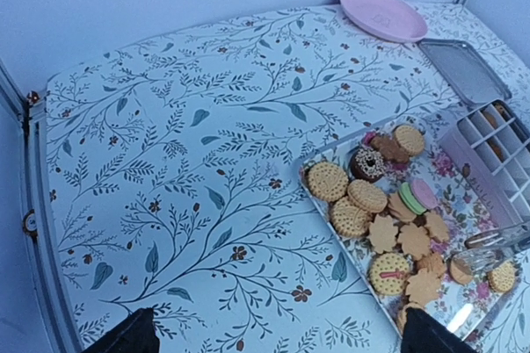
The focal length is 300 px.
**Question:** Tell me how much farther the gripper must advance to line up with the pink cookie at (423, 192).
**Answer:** In the gripper's forward direction, the gap from the tips to the pink cookie at (423, 192) measures 23.4 centimetres.

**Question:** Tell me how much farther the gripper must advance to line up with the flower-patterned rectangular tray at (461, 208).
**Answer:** In the gripper's forward direction, the gap from the tips to the flower-patterned rectangular tray at (461, 208) measures 23.9 centimetres.

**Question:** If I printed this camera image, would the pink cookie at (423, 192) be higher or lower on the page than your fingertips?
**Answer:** The pink cookie at (423, 192) is higher in the camera image.

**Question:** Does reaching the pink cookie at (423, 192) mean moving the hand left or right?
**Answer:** Aligning the TCP with the pink cookie at (423, 192) requires a shift to the right.

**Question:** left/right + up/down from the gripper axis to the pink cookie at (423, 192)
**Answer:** Aligning the claw with the pink cookie at (423, 192) in the gripper's frame takes 17.4 centimetres right and 7.4 centimetres down.

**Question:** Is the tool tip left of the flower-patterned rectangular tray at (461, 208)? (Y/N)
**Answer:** Y

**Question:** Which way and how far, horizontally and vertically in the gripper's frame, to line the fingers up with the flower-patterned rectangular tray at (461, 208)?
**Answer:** Aligning the claw with the flower-patterned rectangular tray at (461, 208) in gripper coordinates takes 24.6 centimetres right and 10.2 centimetres down.

